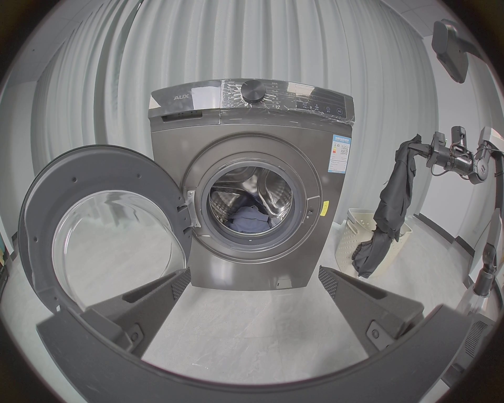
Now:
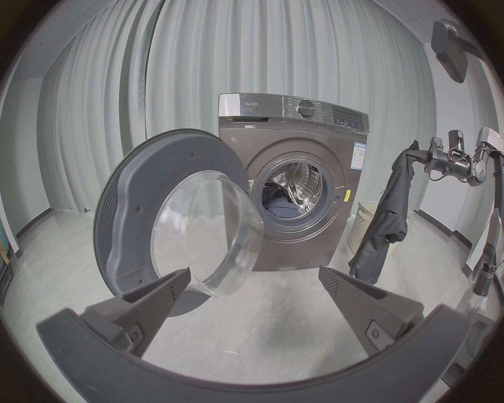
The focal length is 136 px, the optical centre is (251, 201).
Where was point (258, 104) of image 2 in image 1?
[190, 96]
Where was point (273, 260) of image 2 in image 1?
[236, 280]
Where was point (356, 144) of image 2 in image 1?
[335, 138]
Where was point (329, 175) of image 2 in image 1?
[296, 183]
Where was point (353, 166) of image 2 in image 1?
[331, 169]
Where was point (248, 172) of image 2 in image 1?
[187, 181]
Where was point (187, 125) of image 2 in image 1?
hidden
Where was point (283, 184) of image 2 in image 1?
[253, 190]
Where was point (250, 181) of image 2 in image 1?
[191, 192]
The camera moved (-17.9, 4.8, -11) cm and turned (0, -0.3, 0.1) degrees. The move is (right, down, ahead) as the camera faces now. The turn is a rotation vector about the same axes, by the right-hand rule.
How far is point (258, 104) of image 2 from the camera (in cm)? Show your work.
In image 1: (190, 96)
Lens distortion: too large to triangulate
Depth: about 39.0 cm
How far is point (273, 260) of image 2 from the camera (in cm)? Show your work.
In image 1: (236, 280)
Lens distortion: too large to triangulate
Depth: about 67.6 cm
